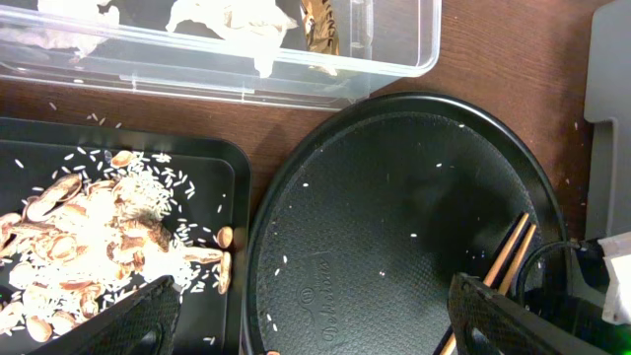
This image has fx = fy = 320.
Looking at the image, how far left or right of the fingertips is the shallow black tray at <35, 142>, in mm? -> 210 millimetres to the left
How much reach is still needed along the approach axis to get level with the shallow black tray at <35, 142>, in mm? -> 154 millimetres
